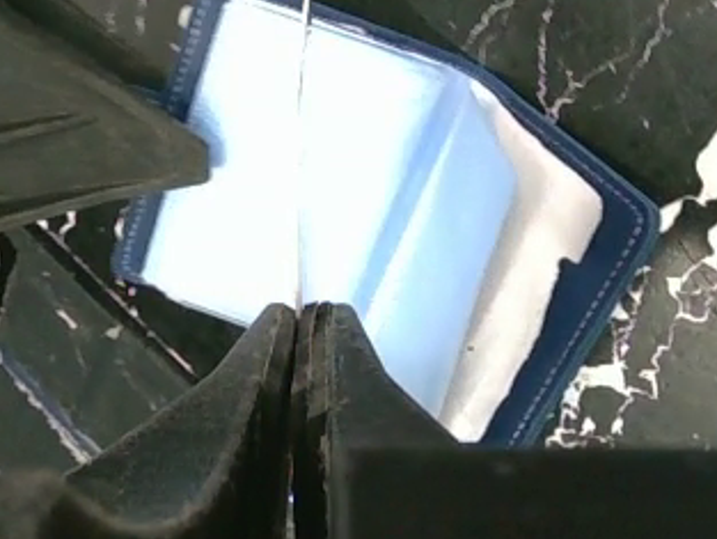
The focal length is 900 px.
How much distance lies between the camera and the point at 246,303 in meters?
0.274

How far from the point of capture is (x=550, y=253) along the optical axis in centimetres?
24.6

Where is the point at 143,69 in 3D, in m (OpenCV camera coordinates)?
(-0.062, -0.057, 0.255)

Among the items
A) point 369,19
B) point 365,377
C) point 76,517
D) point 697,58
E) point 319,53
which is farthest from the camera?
point 369,19

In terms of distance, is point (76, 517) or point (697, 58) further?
point (697, 58)

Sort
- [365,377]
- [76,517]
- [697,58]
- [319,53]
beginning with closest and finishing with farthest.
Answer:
[76,517] < [365,377] < [697,58] < [319,53]

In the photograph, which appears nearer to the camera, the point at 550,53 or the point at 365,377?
the point at 365,377

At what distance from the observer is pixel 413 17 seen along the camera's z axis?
0.258 meters

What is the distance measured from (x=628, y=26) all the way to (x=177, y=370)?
21.0 centimetres

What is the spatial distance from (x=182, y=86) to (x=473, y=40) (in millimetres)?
83

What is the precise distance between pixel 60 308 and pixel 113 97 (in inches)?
6.99

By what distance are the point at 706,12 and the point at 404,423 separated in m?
0.166

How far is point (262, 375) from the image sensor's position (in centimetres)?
10.6

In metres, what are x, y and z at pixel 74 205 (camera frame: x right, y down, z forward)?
(-0.075, -0.017, 0.235)

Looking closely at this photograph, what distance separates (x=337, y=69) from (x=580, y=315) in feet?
0.308

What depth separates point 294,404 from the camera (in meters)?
0.100

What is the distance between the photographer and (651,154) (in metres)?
0.232

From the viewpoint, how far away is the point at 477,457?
0.115 feet

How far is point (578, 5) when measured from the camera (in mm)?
232

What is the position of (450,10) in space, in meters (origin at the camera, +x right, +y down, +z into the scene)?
(0.026, -0.073, 0.251)

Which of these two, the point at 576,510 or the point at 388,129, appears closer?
the point at 576,510

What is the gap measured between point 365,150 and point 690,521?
0.215 meters

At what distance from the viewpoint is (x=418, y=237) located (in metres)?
0.240
